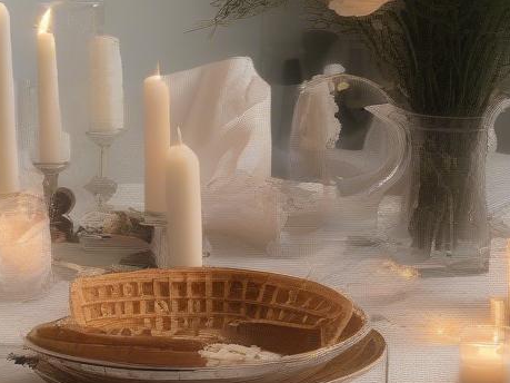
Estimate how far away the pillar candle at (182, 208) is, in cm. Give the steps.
Edge pixels: (180, 134), (180, 267)
True size ≈ 11.7 cm
Size in pixels = 267 - 134 = 133 px
Focal length ≈ 1250 px
Depth = focal length · true size / size in pixels = 1250 · 11.7 / 133 = 110.0 cm
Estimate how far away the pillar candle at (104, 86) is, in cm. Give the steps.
Edge pixels: (104, 35), (107, 136)
True size ≈ 11.4 cm
Size in pixels = √((107 - 104)² + (136 - 35)²) = 101 px
Depth = focal length · true size / size in pixels = 1250 · 11.4 / 101 = 141.1 cm
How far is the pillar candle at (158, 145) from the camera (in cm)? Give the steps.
Edge pixels: (157, 73), (156, 218)
True size ≈ 14.5 cm
Size in pixels = √((157 - 156)² + (218 - 73)²) = 145 px
Depth = focal length · true size / size in pixels = 1250 · 14.5 / 145 = 125.0 cm
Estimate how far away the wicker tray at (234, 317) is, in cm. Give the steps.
Edge pixels: (70, 285), (365, 327)
True size ≈ 23.1 cm
Size in pixels = √((365 - 70)² + (327 - 285)²) = 298 px
Depth = focal length · true size / size in pixels = 1250 · 23.1 / 298 = 96.9 cm
